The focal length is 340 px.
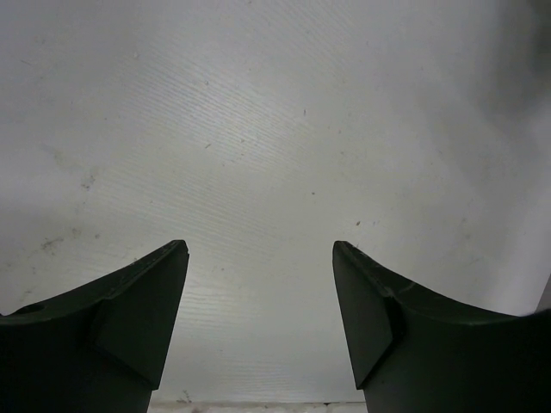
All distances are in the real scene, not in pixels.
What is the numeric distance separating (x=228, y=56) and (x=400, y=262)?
29.7cm

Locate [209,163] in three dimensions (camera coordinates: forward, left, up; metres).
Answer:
(0.254, 0.052, 0.036)

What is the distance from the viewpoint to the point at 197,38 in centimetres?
23.1

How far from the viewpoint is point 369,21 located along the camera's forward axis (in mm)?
303

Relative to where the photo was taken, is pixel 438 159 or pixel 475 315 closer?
pixel 475 315

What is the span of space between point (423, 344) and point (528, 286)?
2.344 feet

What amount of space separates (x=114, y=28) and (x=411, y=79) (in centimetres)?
27.9

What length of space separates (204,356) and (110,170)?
172mm

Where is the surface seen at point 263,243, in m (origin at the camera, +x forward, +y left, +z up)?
(0.295, 0.012, -0.028)

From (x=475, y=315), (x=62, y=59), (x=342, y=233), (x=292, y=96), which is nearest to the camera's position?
(x=475, y=315)

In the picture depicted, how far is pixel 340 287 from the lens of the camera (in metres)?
0.142

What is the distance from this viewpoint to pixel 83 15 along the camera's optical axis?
0.197m

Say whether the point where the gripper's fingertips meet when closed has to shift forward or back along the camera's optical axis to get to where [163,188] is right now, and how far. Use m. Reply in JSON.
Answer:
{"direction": "forward", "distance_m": 0.091}

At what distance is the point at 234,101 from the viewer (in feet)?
0.835

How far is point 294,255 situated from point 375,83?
0.596ft

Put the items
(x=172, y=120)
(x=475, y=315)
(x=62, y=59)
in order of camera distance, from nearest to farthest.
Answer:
(x=475, y=315) → (x=62, y=59) → (x=172, y=120)

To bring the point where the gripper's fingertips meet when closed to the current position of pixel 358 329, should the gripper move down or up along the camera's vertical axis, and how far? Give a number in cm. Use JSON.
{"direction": "down", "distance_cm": 2.3}

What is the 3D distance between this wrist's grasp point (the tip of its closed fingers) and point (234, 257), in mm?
138

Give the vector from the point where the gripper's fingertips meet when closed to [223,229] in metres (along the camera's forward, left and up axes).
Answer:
(0.122, 0.038, 0.002)

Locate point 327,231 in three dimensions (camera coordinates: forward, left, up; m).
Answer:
(0.330, -0.049, -0.019)

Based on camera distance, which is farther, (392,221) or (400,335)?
(392,221)

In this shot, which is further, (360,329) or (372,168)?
(372,168)

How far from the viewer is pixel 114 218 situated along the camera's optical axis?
22.8 centimetres

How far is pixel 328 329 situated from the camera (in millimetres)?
360

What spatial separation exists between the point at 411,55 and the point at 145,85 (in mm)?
263

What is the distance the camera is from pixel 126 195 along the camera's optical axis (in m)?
0.229

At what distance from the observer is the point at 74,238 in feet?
0.716
